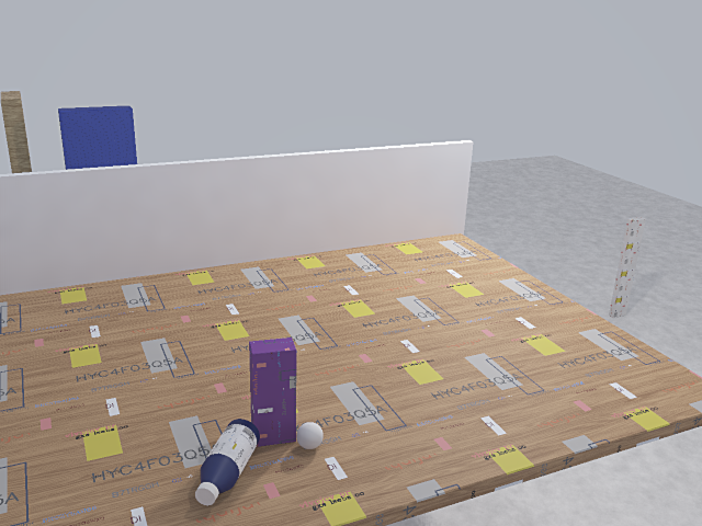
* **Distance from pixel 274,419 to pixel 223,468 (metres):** 0.14m
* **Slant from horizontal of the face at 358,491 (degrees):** 0°
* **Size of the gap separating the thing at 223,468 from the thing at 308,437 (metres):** 0.06m
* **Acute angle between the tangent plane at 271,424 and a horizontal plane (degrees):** 90°
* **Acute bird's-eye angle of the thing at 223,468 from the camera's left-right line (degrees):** 78°
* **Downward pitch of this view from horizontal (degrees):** 23°
